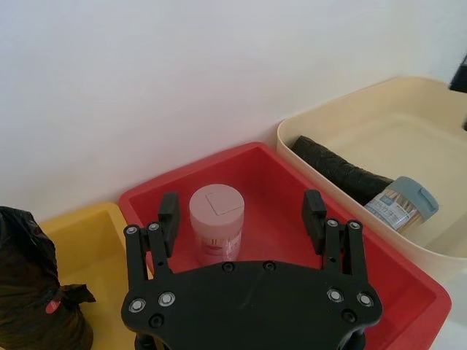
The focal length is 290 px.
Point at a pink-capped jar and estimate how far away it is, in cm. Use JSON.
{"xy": [217, 232], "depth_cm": 25.0}
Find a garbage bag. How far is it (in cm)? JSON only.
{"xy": [342, 170], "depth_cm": 35.1}
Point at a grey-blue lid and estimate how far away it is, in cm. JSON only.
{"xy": [419, 195], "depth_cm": 28.5}
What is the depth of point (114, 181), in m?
0.28
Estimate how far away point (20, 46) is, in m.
0.18
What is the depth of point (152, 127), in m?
0.27
